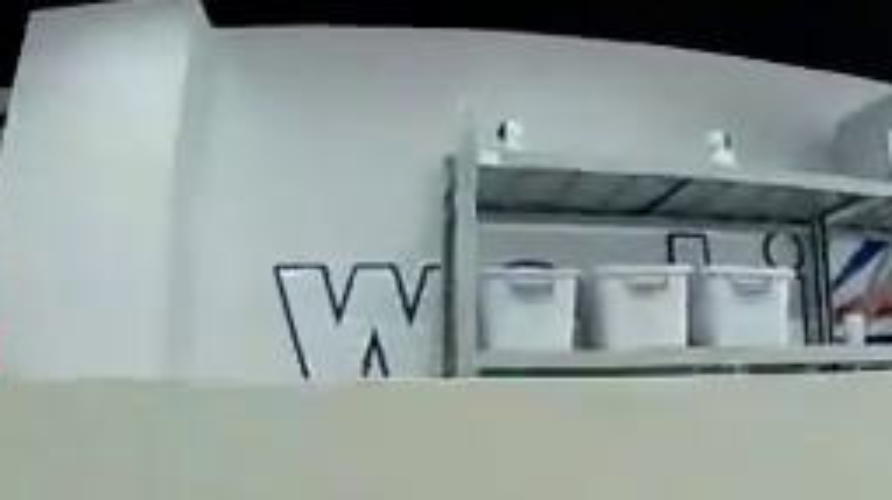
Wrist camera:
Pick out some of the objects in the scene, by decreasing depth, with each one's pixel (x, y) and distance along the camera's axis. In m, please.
white storage bin: [729, 305]; 2.162 m
white storage bin: [624, 305]; 2.128 m
white storage bin: [522, 309]; 2.082 m

